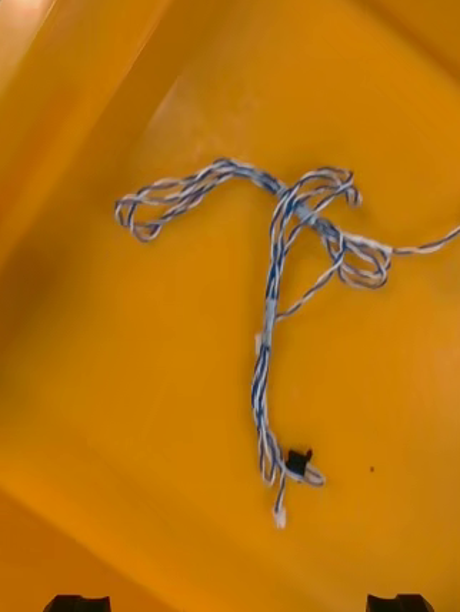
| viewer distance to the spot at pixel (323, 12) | 23 centimeters |
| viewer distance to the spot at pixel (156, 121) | 24 centimeters |
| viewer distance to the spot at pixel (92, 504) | 26 centimeters |
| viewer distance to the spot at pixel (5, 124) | 19 centimeters |
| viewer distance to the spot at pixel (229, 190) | 24 centimeters |
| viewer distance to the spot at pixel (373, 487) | 25 centimeters |
